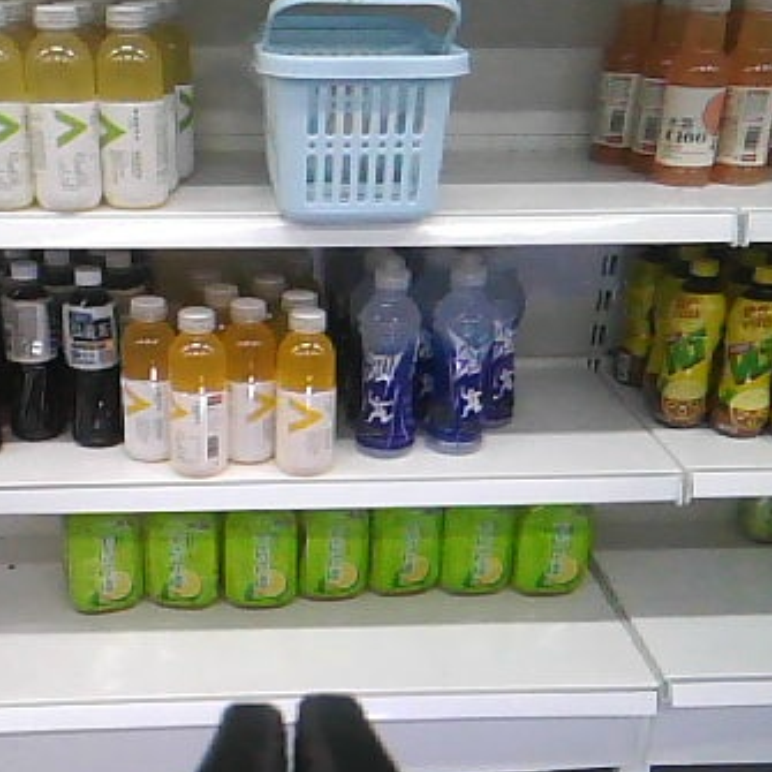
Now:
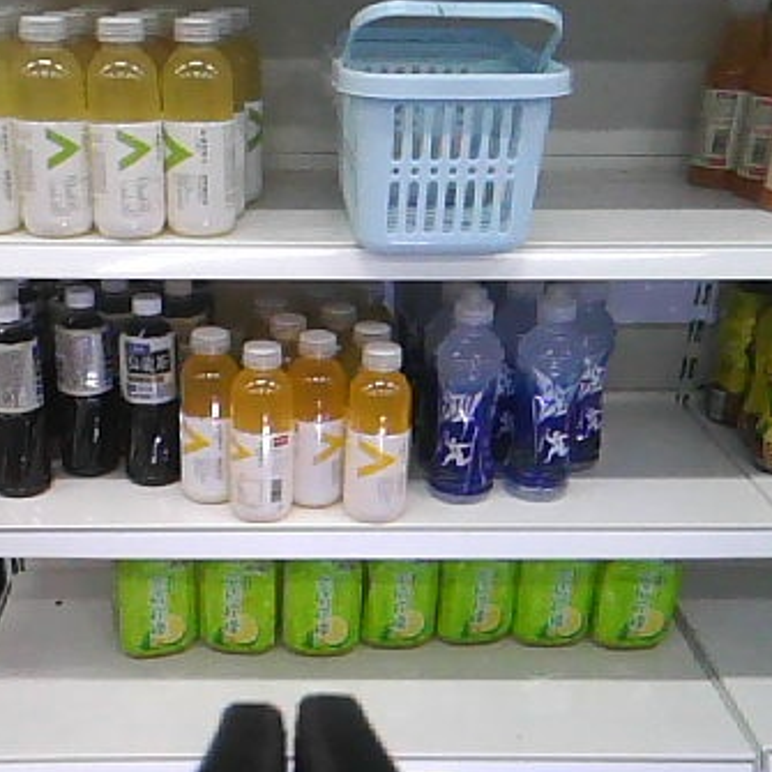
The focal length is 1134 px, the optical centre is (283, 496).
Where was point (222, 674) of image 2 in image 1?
[168, 626]
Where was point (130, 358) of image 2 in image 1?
[73, 326]
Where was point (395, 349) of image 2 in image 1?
[319, 313]
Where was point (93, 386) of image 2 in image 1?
[39, 354]
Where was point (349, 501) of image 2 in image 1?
[281, 456]
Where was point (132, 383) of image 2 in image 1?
[76, 350]
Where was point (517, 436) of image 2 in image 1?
[436, 395]
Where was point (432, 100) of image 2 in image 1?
[342, 79]
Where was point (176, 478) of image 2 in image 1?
[119, 439]
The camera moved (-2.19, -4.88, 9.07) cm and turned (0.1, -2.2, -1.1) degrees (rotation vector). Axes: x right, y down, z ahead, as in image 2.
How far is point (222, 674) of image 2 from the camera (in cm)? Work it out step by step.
Match in image 1: (168, 626)
Lens distortion: small
With the camera's turn undone = (168, 626) rotated by (-0.1, 2.2, 1.1) degrees = (209, 626)
Disparity in y = 626 - 674 = -48 px
Pixels from centre = 626 - 496 = 130 px
Depth = (focal length * move down - pixels from centre * move ahead) / disparity = (1134 * (-4.88) - 130 * 9.07) / (-48) = (-5533.92 - 1179.1) / (-48) = -6713.02 / (-48) = 139.9 cm
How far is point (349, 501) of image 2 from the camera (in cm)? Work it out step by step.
Match in image 1: (281, 456)
Lens distortion: small
With the camera's turn undone = (281, 456) rotated by (-0.1, 2.2, 1.1) degrees = (325, 458)
Disparity in y = 458 - 501 = -43 px
Pixels from centre = 458 - 496 = -38 px
Depth = (focal length * move down - pixels from centre * move ahead) / disparity = (1134 * (-4.88) - (-38) * 9.07) / (-43) = (-5533.92 - (-344.66)) / (-43) = -5189.26 / (-43) = 120.7 cm
